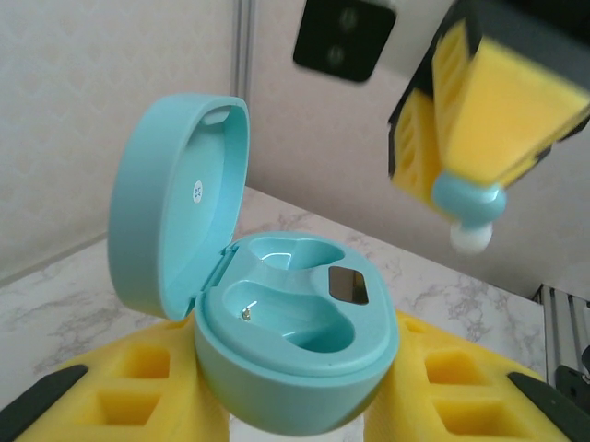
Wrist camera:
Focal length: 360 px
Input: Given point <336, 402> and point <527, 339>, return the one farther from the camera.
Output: Point <527, 339>
